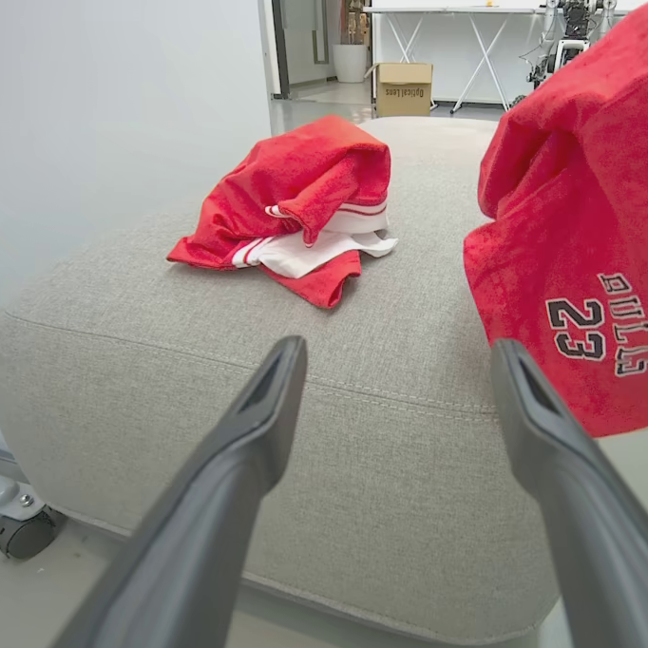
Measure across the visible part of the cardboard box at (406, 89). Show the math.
Actual span ≈ 37.6 cm
Edge pixels: (376, 89), (431, 89)
Apparent span = 431 − 376 = 55 px
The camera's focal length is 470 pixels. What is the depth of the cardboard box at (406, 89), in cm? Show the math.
Depth = focal length × actual span / apparent span = 470 × 37.6 / 55 = 321.3 cm
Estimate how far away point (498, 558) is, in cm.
31.1
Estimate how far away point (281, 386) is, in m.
0.086
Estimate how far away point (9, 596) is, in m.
0.494
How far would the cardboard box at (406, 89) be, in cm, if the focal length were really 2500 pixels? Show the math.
Depth = focal length × actual span / apparent span = 2500 × 37.6 / 55 = 1709.1 cm
